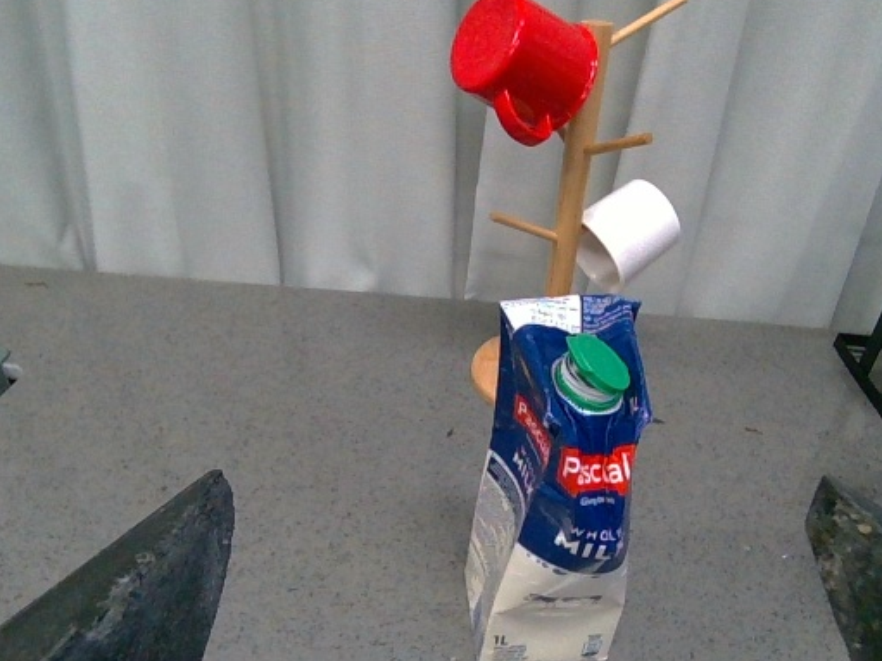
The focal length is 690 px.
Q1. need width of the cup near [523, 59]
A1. 9 cm

